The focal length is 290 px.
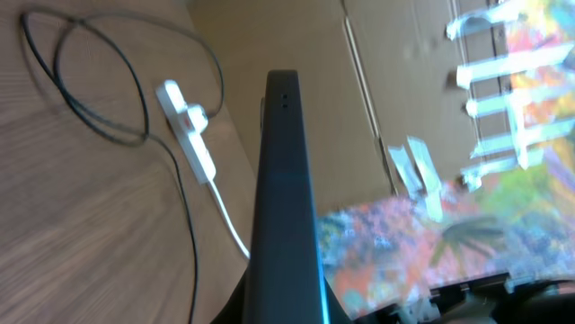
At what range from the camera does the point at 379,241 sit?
1095 mm

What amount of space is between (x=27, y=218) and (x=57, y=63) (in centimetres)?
19.4

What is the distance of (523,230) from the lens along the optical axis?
1.06m

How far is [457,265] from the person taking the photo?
111.6 cm

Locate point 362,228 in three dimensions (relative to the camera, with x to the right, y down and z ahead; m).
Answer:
(0.275, 0.243, 1.082)

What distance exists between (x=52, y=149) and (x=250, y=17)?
2.377ft

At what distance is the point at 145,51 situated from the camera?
55.7 centimetres

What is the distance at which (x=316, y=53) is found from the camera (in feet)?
2.94

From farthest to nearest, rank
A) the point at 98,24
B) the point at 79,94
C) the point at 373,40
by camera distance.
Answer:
the point at 373,40 → the point at 98,24 → the point at 79,94

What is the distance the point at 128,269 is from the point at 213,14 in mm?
785

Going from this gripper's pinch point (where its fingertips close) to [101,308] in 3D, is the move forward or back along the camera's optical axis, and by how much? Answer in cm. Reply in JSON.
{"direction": "forward", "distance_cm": 21.0}

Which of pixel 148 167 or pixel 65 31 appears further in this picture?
pixel 148 167

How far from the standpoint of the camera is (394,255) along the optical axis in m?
1.11

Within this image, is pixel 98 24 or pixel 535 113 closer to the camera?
pixel 98 24

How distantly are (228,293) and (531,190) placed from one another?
107.6 cm

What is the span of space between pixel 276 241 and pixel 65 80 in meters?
0.41

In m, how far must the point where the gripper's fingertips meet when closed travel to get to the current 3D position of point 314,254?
0.04

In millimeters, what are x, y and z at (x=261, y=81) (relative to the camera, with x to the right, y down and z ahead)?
(-84, -258, 931)

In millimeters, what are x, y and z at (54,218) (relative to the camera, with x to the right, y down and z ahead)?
(-233, 55, 287)

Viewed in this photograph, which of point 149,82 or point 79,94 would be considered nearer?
point 79,94

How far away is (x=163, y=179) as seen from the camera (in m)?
0.49

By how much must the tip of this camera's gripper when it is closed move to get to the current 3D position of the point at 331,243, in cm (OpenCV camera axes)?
(16.3, 27.2, 101.0)

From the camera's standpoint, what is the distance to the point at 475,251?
1.10 meters

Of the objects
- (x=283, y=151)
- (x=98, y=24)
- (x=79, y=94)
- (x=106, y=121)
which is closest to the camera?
(x=283, y=151)

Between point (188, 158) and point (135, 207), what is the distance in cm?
19.8

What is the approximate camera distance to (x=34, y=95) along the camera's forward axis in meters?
0.31

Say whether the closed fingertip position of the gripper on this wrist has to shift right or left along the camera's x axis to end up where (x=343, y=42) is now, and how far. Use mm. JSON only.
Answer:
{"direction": "right", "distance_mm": 169}
